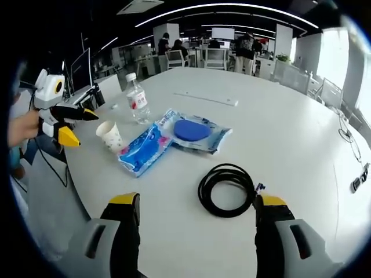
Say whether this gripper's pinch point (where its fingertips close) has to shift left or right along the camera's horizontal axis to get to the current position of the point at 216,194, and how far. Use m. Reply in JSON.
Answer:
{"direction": "right", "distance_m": 0.029}

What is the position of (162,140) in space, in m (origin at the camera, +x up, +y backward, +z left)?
(0.004, -0.300, 0.080)

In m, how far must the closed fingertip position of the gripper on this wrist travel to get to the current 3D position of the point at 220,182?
0.12

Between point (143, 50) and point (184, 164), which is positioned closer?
point (184, 164)

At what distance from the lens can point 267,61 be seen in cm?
196.9

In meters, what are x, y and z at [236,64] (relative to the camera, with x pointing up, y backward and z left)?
(1.690, -2.164, -0.911)

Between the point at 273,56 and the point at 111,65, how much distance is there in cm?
659.4

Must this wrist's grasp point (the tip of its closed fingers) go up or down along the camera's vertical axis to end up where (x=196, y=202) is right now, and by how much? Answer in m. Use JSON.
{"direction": "down", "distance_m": 0.057}

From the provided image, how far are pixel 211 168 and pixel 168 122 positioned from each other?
19.9cm

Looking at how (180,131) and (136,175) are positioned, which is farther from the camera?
(180,131)

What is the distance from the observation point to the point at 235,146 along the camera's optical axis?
0.989 ft

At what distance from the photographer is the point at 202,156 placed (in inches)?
11.28

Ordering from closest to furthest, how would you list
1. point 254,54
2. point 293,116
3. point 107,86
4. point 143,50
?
point 293,116 < point 107,86 < point 254,54 < point 143,50

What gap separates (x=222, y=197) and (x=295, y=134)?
1.137ft

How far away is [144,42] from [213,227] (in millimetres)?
5627

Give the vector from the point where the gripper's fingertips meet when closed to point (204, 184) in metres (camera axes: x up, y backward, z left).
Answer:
(-0.029, -0.103, -0.006)

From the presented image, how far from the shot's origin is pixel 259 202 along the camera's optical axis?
0.08m

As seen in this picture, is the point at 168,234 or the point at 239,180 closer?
the point at 168,234

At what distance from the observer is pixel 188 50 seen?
2853mm

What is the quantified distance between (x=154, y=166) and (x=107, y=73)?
5.49m

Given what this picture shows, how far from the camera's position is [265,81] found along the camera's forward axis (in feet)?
2.32

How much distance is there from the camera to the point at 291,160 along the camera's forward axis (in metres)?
0.25

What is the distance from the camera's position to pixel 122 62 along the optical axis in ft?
11.93

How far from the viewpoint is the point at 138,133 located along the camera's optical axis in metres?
0.36

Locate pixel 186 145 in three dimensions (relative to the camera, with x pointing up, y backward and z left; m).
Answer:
(-0.009, -0.293, 0.019)

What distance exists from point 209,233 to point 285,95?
31.49 inches

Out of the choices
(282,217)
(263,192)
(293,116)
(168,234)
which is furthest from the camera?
(293,116)
